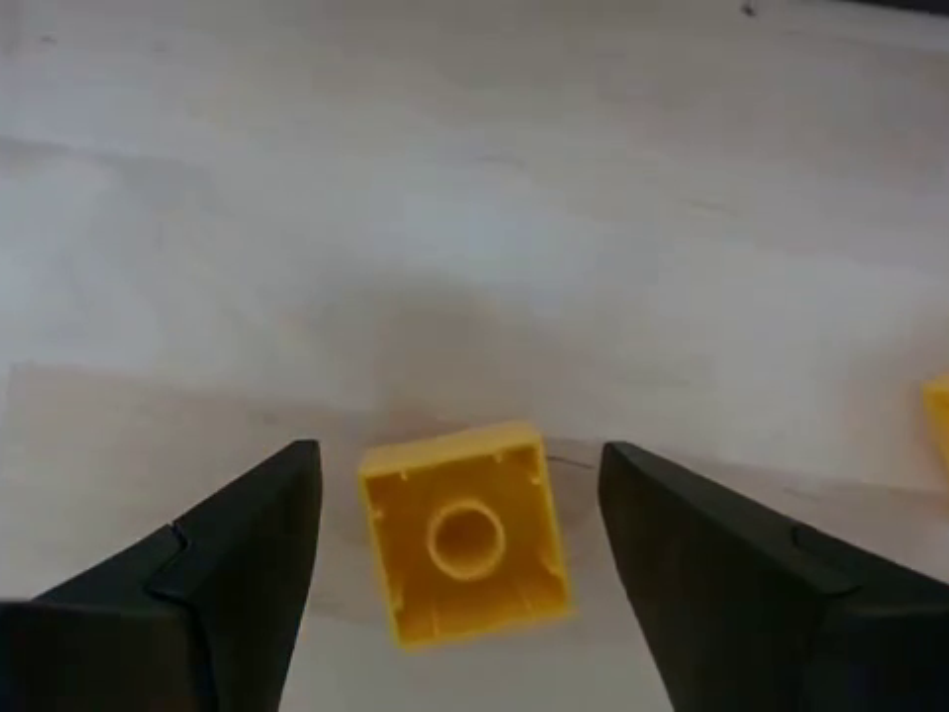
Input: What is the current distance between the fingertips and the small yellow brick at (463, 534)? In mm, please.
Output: 11 millimeters
